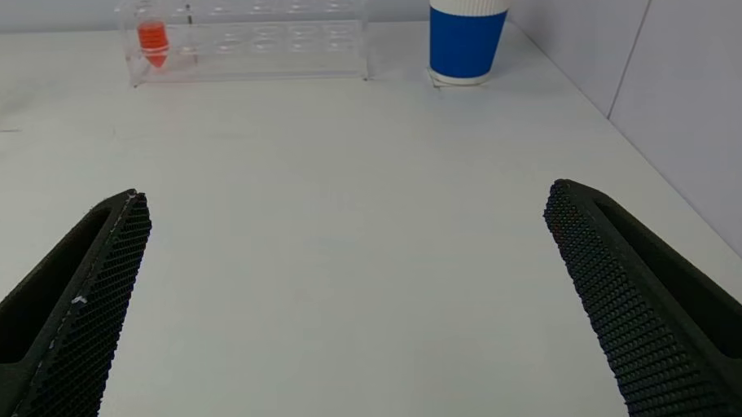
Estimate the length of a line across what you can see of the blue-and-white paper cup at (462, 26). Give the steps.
True size ≈ 6.3 cm
Edges: (430, 26), (502, 26)
Apparent size = 502 - 430 = 72 px
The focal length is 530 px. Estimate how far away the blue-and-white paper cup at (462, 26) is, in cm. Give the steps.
Depth = focal length · true size / apparent size = 530 · 6.3 / 72 = 46.4 cm
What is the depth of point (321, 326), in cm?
27.8
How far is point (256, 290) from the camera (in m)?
0.300
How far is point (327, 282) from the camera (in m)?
0.304
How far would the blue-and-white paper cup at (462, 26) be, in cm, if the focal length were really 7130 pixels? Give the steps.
Depth = focal length · true size / apparent size = 7130 · 6.3 / 72 = 623.9 cm
